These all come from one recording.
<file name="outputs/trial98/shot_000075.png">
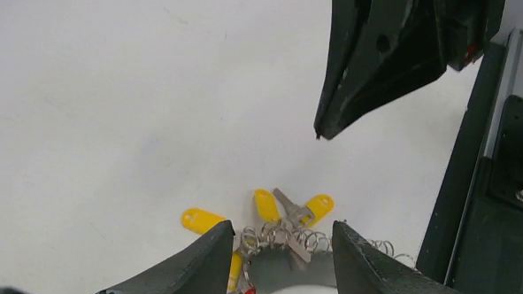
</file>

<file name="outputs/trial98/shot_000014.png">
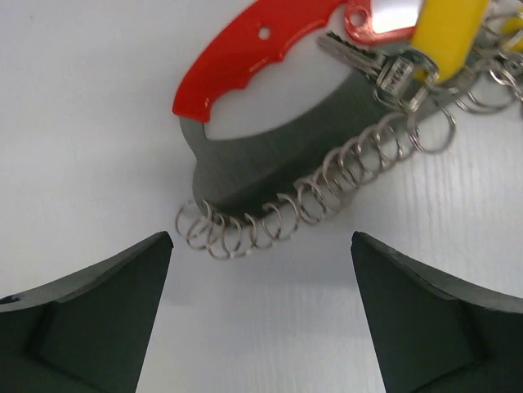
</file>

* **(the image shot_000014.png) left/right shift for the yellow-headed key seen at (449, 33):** Right by 3 inches.
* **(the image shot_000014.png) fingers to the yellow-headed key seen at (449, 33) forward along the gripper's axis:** 2 inches.
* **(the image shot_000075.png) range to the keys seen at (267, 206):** 13 inches.
